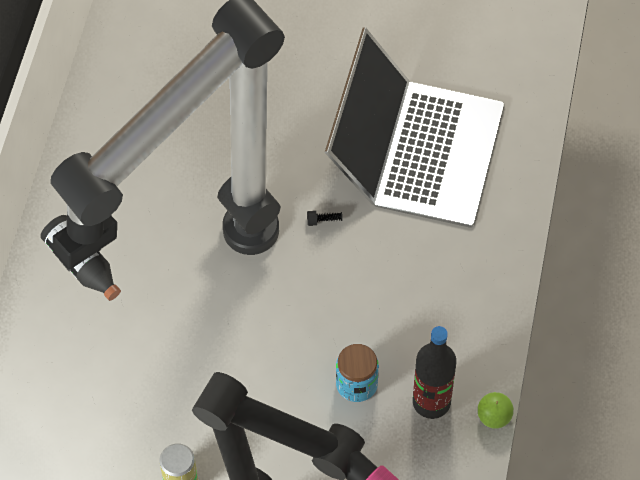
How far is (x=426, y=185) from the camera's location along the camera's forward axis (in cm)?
390.1

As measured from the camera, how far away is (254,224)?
3737mm

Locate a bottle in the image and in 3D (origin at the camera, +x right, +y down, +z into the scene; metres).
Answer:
(434, 376), at (0.214, 0.255, 3.493)

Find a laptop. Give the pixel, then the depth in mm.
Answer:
(412, 140), 3955 mm

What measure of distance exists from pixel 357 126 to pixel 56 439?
882mm

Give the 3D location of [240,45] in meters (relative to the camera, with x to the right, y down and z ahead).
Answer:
(-0.137, -0.336, 3.230)

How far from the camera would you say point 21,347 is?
3739mm

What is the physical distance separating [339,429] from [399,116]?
3.255 ft

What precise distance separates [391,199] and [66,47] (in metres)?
0.774

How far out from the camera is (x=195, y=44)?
409.4 centimetres

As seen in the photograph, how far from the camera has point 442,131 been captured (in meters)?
3.966

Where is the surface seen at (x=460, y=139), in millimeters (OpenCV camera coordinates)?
(298, -213, 3957)

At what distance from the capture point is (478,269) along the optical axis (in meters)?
3.819

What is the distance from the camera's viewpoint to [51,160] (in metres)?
3.952

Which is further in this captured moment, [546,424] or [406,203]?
[546,424]

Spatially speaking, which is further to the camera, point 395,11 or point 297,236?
point 395,11

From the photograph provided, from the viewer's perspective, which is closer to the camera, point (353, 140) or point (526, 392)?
point (353, 140)

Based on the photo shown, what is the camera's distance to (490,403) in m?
3.604

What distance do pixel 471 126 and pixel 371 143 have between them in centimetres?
23.6
